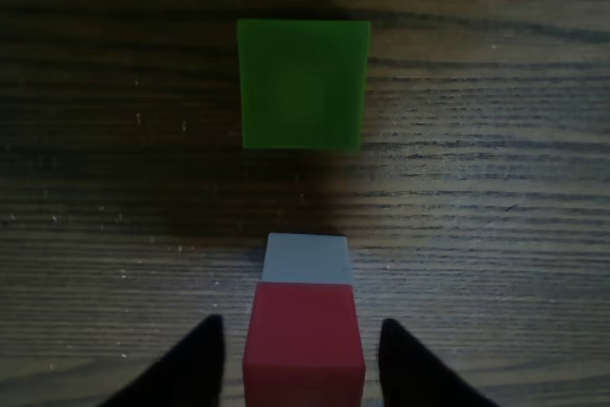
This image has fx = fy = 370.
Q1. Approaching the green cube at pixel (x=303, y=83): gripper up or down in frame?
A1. up

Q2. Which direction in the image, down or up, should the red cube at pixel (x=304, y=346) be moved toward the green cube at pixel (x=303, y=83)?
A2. up

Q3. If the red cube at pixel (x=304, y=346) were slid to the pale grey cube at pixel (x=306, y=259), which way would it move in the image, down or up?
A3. up

